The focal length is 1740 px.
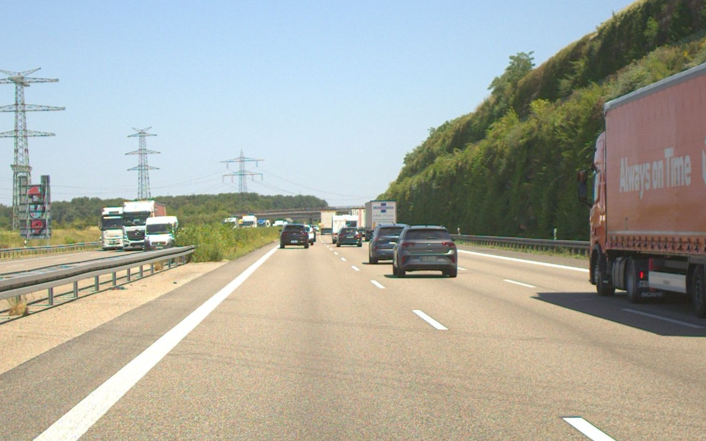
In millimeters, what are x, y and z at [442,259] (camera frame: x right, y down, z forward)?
(2578, 1124, 50068)

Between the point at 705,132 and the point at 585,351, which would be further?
the point at 705,132

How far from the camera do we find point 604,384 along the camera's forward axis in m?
16.7

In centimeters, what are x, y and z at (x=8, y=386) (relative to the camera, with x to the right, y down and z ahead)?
(-321, 154, 1620)

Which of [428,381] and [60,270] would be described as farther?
[60,270]

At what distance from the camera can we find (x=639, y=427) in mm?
13275

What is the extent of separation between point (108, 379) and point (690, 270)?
16.5 m

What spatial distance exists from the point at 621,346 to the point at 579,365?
9.24 feet

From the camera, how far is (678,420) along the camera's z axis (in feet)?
45.1

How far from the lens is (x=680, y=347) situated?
21.4 m

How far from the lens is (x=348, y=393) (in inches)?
618

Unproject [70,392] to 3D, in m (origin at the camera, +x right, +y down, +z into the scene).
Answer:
(-2.56, 1.55, 15.76)

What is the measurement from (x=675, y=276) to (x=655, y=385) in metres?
15.6

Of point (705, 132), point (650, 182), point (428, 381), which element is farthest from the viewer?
point (650, 182)

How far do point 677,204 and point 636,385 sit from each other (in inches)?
572

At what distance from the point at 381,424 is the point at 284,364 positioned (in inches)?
224

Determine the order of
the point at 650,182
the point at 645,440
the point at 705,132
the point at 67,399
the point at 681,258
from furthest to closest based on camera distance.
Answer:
the point at 650,182 → the point at 681,258 → the point at 705,132 → the point at 67,399 → the point at 645,440

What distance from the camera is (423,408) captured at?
14.5m

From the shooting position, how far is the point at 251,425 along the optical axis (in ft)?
43.4

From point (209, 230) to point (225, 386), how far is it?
2392 inches

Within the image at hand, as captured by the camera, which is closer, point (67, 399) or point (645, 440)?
point (645, 440)

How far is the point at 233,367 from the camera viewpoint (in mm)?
18663

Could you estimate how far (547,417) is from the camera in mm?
13768
